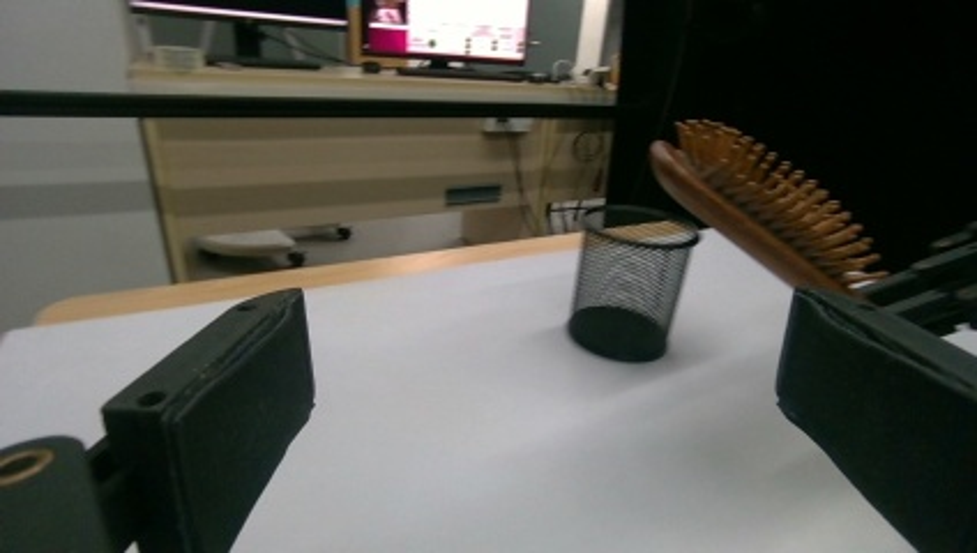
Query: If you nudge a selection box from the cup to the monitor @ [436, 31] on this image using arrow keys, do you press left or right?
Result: left
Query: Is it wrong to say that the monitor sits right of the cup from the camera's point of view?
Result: yes
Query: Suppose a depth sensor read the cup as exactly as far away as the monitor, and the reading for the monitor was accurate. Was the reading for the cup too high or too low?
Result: too high
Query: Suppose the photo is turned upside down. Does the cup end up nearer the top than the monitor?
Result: yes
